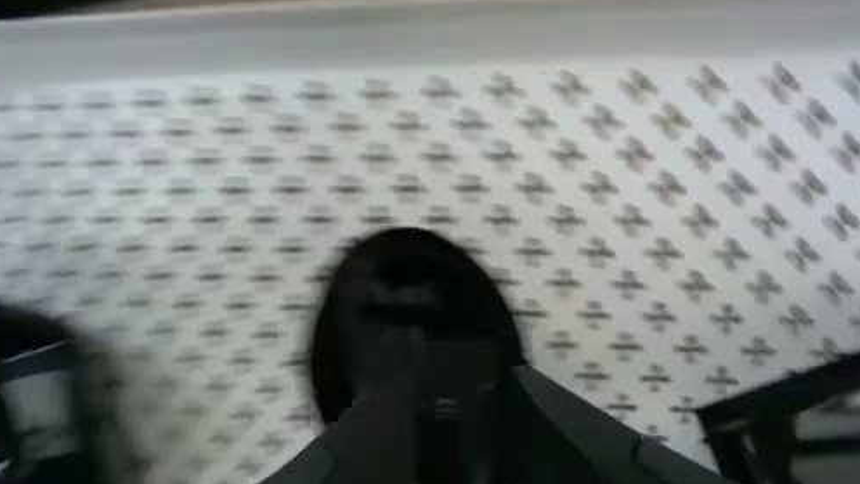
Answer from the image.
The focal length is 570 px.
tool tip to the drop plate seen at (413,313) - 0.03 m
